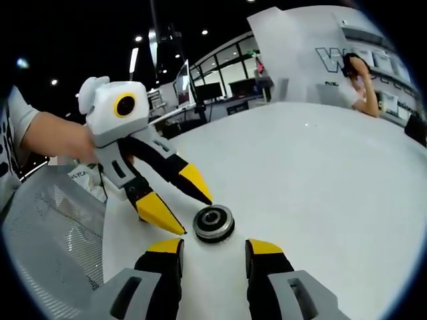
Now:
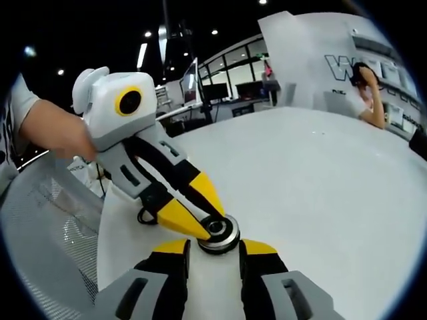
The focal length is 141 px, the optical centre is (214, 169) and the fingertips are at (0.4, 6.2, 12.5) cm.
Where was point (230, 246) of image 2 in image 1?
[225, 234]
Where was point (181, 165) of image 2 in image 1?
[171, 159]
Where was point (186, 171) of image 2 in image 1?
[176, 163]
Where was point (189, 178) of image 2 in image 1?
[179, 168]
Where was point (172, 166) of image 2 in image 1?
[164, 159]
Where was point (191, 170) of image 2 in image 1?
[180, 162]
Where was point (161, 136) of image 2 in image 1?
[154, 135]
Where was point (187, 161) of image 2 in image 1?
[176, 155]
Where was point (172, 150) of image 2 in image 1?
[163, 146]
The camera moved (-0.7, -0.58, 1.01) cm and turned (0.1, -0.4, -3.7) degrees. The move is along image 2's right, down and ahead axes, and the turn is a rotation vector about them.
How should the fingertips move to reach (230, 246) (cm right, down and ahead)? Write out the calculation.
Same point in image 1: (225, 234)
Lens distortion: too large to triangulate
Depth by eye ≈ 11.1 cm
Right of the camera ≈ 1.4 cm
Down from the camera ≈ 6.7 cm
From the fingertips = (right, down, depth) − fingertips = (1.4, 6.7, 11.1) − (0.4, 6.2, 12.5) = (1.0, 0.5, -1.4) cm
If I closed now, would that point be between the fingertips? yes
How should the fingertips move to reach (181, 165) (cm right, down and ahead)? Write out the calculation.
Same point in image 1: (171, 159)
Lens distortion: small
Without the rotation = (171, 159) rotated by (-0.1, 0.4, 3.7) degrees = (173, 157)
Parallax in x = 173 − 181 = -8 px, too small to triangulate
Depth by eye ≈ 13.5 cm
Right of the camera = (x − centre x) × depth ÷ focal length = (181 − 214) × 13.5 ÷ 141 = -3.2 cm
Down from the camera = (y − centre y) × depth ÷ focal length = (165 − 169) × 13.5 ÷ 141 = -0.4 cm
From the fingertips = (right, down, depth) − fingertips = (-3.2, -0.4, 13.5) − (0.4, 6.2, 12.5) = (-3.6, -6.6, 1.0) cm
If I closed now, would that point be between the fingertips? no
